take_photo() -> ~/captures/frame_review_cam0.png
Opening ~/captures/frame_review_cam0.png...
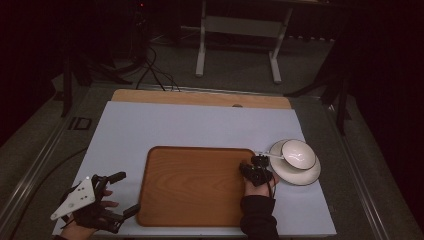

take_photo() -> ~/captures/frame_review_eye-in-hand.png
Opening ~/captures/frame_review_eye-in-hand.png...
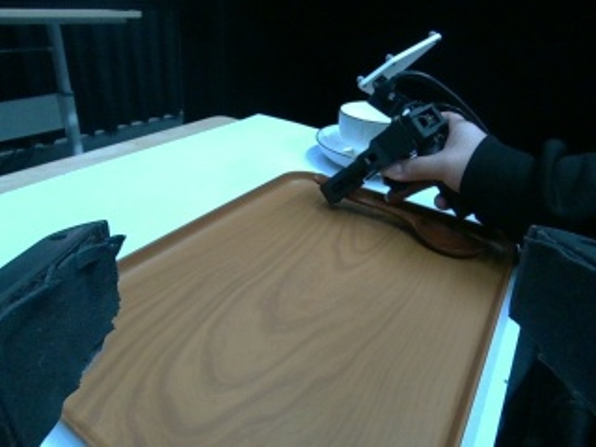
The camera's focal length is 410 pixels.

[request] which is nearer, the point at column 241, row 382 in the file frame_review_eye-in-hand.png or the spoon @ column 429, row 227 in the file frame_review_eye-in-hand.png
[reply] point at column 241, row 382 in the file frame_review_eye-in-hand.png
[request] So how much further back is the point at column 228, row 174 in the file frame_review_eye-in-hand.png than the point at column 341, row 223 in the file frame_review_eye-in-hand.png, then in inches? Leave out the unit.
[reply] 3.9
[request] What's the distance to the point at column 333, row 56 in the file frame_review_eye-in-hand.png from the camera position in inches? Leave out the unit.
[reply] 37.3
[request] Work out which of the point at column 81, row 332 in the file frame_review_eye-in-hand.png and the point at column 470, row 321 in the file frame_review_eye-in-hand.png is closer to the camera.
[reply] point at column 81, row 332 in the file frame_review_eye-in-hand.png
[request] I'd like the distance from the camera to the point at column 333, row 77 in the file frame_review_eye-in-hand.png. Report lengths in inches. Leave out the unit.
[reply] 37.9
